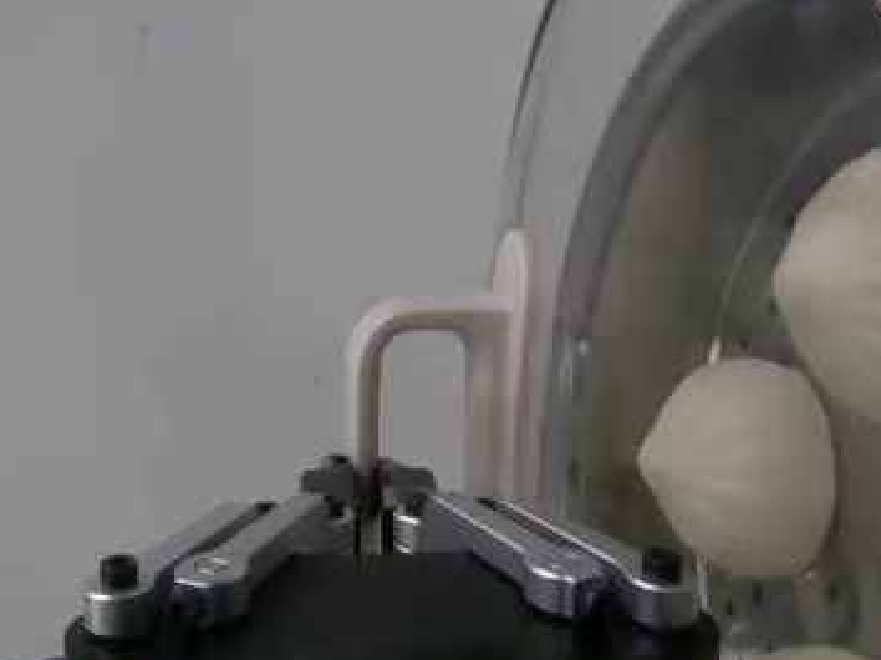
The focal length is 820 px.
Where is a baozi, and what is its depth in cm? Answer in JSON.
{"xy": [737, 449], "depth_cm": 27.3}
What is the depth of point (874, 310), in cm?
19.9
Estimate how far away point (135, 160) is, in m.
0.560
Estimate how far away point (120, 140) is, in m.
0.559
